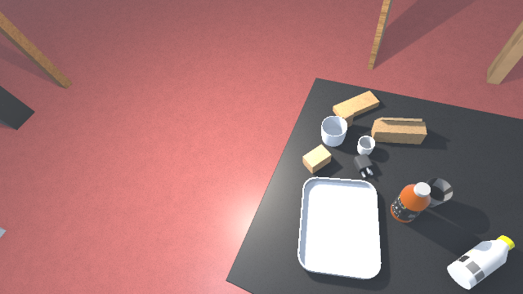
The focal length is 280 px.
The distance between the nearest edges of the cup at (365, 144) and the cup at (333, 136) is 1.6 inches.
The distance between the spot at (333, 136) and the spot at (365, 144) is 4.4 inches.
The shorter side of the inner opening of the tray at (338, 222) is 7.4 inches.
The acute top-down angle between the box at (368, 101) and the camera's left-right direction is 22 deg.
